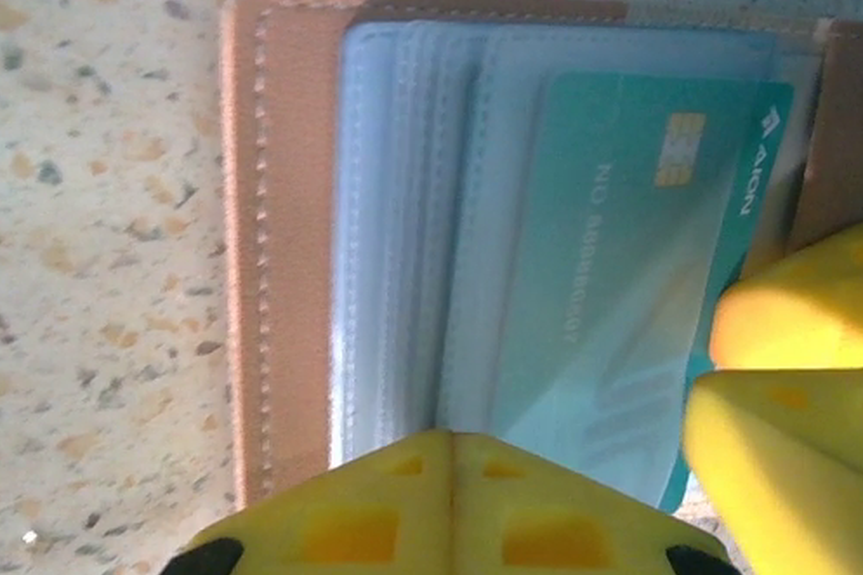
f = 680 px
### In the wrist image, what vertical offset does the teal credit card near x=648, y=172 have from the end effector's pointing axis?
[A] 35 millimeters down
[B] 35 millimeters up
[B] 35 millimeters up

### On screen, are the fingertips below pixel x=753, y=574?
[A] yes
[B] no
[B] no

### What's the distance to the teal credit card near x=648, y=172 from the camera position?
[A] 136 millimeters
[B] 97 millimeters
[B] 97 millimeters

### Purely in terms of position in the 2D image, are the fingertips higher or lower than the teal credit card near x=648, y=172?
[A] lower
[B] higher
[A] lower

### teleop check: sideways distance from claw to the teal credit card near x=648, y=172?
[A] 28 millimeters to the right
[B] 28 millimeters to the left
[A] 28 millimeters to the right

